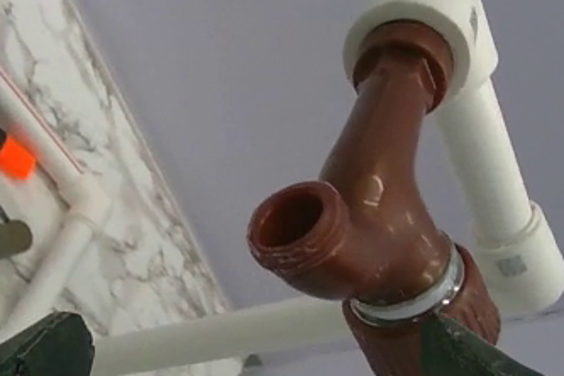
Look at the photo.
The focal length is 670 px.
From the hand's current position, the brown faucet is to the right.
